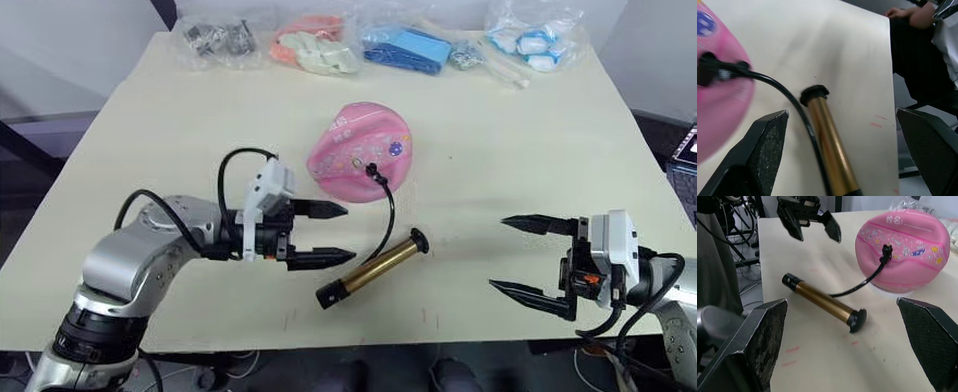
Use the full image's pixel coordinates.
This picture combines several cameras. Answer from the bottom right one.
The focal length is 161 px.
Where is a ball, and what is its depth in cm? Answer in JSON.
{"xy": [905, 249], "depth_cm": 28.6}
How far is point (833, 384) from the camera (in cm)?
20.3
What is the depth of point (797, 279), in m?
0.325
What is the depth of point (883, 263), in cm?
27.6
